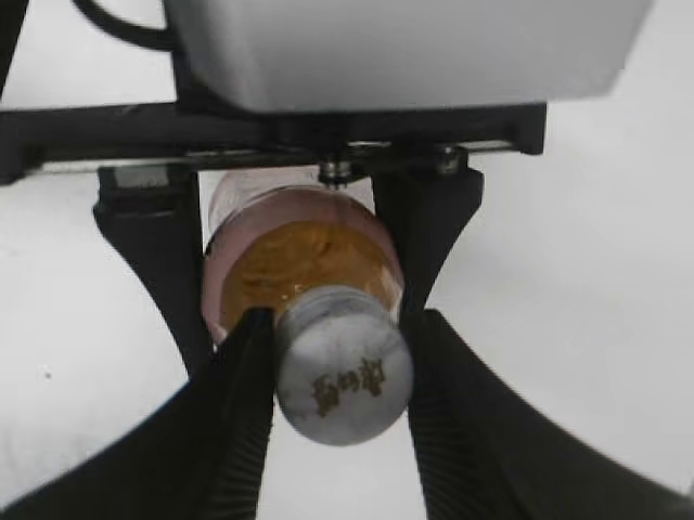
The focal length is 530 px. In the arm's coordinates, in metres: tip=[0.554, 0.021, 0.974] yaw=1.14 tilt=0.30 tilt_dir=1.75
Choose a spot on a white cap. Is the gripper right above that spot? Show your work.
White cap: at (345, 374)
Where the gripper would land: (344, 351)
Offset right in the picture: about -0.006 m
Offset up in the picture: about 0.005 m (measured parallel to the ground, though from here the point appears below the landing spot)
Picture right, in the arm's axes = (cos(yaw), sin(yaw)) = (cos(1.14), sin(1.14)) = (0.418, 0.909)
Picture up, in the arm's axes = (-sin(yaw), cos(yaw)) = (-0.909, 0.418)
Move = offset right * picture right + offset up * picture up = -0.006 * (0.418, 0.909) + 0.005 * (-0.909, 0.418) = (-0.007, -0.003) m
Target = tip + move = (0.554, 0.021) + (-0.007, -0.003) = (0.547, 0.018) m
Distance to move = sqrt((-0.007)^2 + (-0.003)^2) = 0.008 m
Lined up (within 0.02 m)? 0.008 < 0.02, so yes
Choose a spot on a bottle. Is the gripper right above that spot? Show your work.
Bottle: at (297, 248)
Where the gripper would land: (344, 351)
Offset right in the picture: about -0.006 m
Offset up in the picture: about 0.018 m
Picture right, in the arm's axes = (cos(yaw), sin(yaw)) = (cos(1.14), sin(1.14)) = (0.418, 0.909)
Picture up, in the arm's axes = (-sin(yaw), cos(yaw)) = (-0.909, 0.418)
Move = offset right * picture right + offset up * picture up = -0.006 * (0.418, 0.909) + 0.018 * (-0.909, 0.418) = (-0.019, 0.002) m
Target = tip + move = (0.554, 0.021) + (-0.019, 0.002) = (0.535, 0.023) m
Distance to move = sqrt((-0.019)^2 + 0.002^2) = 0.019 m
Lined up (within 0.02 m)? 0.019 < 0.02, so yes
